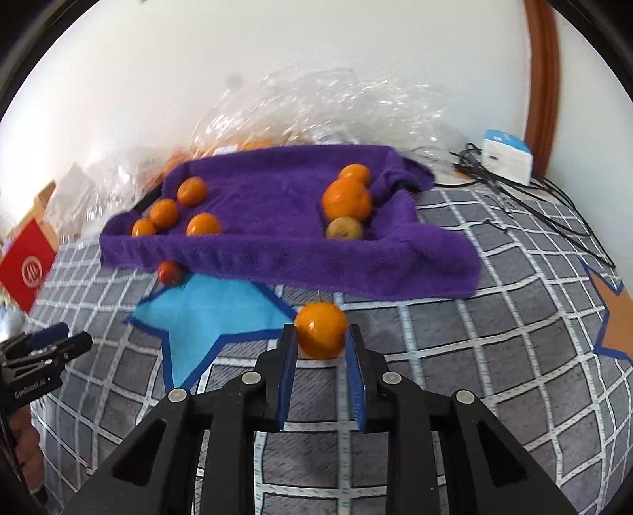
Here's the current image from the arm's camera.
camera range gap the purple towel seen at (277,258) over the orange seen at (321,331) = 2.0 in
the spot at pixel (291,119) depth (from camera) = 14.0 in
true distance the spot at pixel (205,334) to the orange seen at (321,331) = 3.6 in
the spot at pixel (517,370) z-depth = 4.1 in
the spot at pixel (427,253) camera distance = 5.6 in
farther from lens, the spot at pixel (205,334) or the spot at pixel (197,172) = the spot at pixel (197,172)
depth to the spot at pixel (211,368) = 5.3 in
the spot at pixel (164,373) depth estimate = 5.1 in
